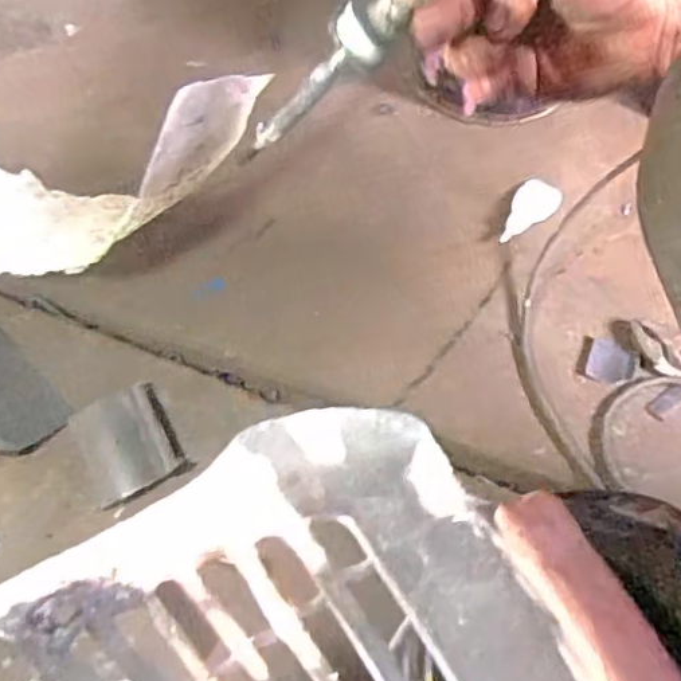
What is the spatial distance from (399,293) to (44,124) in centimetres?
37.6

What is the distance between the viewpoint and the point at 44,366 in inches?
22.93

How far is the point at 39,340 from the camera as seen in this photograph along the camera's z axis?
59.5cm

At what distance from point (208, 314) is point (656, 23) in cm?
38.3

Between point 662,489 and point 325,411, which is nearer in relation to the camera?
point 325,411

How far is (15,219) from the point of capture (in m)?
0.62

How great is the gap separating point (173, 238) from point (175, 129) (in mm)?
169

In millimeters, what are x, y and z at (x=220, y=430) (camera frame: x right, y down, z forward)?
(-88, 66, 554)

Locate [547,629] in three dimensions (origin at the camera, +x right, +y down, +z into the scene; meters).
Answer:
(0.063, 0.088, 0.232)

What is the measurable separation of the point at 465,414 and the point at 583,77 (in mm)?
267

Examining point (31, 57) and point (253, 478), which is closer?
point (253, 478)

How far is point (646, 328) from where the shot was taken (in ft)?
1.94

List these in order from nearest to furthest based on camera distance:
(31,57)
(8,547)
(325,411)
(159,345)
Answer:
(325,411) < (8,547) < (159,345) < (31,57)

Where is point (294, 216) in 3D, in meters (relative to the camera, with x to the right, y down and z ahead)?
(-0.040, -0.107, 0.658)

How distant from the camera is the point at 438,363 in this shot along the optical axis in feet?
1.93

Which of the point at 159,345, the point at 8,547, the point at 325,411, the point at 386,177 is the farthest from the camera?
the point at 386,177

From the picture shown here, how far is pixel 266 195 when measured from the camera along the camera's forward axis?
663 millimetres

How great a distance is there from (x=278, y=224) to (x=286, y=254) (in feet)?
0.10

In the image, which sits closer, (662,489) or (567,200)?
(662,489)

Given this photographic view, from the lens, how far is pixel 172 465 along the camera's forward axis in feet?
1.76

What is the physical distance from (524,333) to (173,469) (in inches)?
11.20

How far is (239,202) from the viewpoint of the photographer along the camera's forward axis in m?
0.66

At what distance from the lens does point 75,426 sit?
554mm
